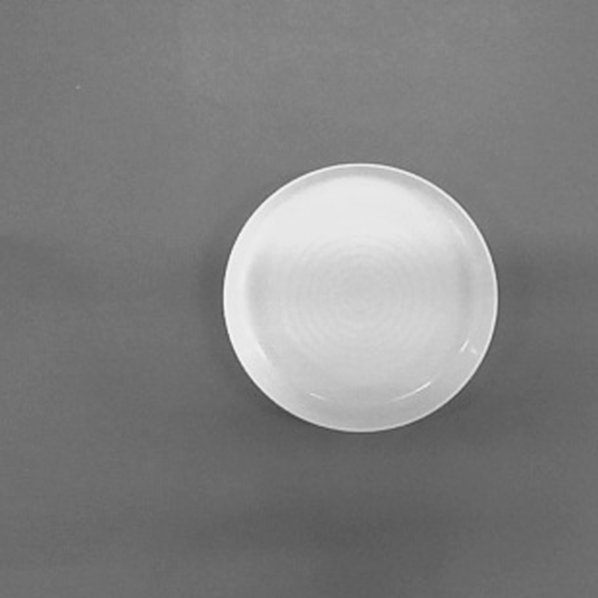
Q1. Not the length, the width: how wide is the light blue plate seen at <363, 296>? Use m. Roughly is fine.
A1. About 0.19 m.

